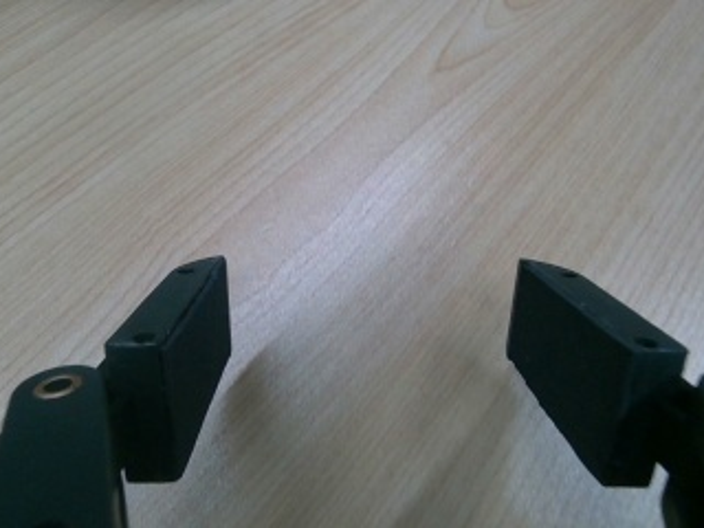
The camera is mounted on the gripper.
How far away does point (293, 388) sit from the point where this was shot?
Around 4.3 inches.

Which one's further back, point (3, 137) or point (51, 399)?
Point (3, 137).

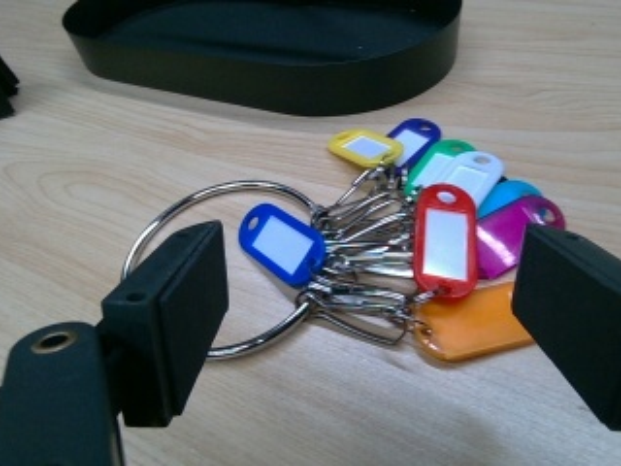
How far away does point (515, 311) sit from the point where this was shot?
Around 3.8 inches.

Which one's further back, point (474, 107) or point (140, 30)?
Point (140, 30).

